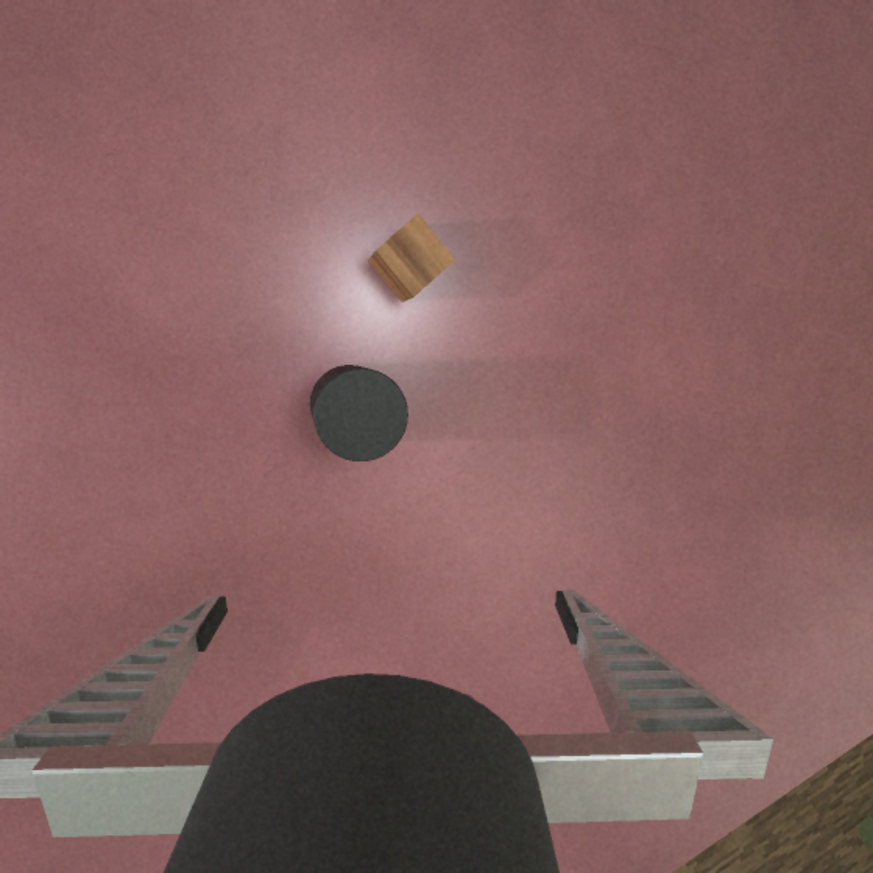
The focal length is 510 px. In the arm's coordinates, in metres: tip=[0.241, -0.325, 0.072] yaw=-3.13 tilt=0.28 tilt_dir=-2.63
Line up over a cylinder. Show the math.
Cylinder: at (359, 412)
Spot straight below the gripper: (350, 496)
Offset right in the picture ≈ 0.000 m
Offset up in the picture ≈ 0.052 m
Picture right, in the arm's axes = (cos(yaw), sin(yaw)) = (cos(-3.13), sin(-3.13)) = (-1.000, -0.012)
Picture up, in the arm's axes = (-sin(yaw), cos(yaw)) = (0.012, -1.000)
Move = offset right * picture right + offset up * picture up = 0.000 * (-1.000, -0.012) + 0.052 * (0.012, -1.000) = (0.001, -0.052) m
Target = tip + move = (0.241, -0.325) + (0.001, -0.052) = (0.242, -0.377) m
Distance to move = sqrt(0.001^2 + (-0.052)^2) = 0.052 m
Lined up before the move (within 0.02 m)? 0.052 >= 0.02, so no
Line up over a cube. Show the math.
Cube: at (410, 259)
Spot straight below the gripper: (350, 496)
Offset right in the picture ≈ 0.028 m
Offset up in the picture ≈ 0.119 m
Picture right, in the arm's axes = (cos(yaw), sin(yaw)) = (cos(-3.13), sin(-3.13)) = (-1.000, -0.012)
Picture up, in the arm's axes = (-sin(yaw), cos(yaw)) = (0.012, -1.000)
Move = offset right * picture right + offset up * picture up = 0.028 * (-1.000, -0.012) + 0.119 * (0.012, -1.000) = (-0.027, -0.119) m
Target = tip + move = (0.241, -0.325) + (-0.027, -0.119) = (0.214, -0.444) m
Distance to move = sqrt((-0.027)^2 + (-0.119)^2) = 0.122 m
Lined up before the move (within 0.02 m)? 0.122 >= 0.02, so no
